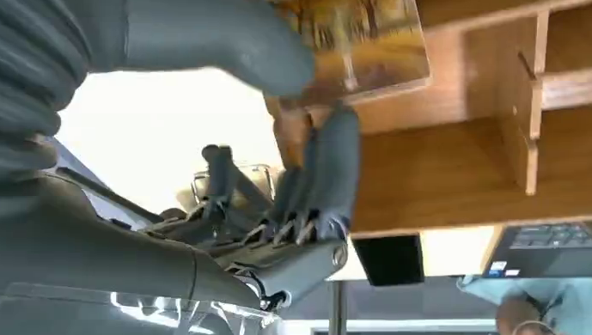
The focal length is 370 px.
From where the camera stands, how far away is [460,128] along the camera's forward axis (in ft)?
0.68

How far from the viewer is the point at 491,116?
0.667ft

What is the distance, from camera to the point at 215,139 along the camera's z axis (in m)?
0.34

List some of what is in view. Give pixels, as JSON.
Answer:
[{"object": "autumn landscape", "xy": [365, 35]}]

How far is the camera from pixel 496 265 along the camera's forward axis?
462mm

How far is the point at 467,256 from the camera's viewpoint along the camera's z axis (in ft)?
1.49
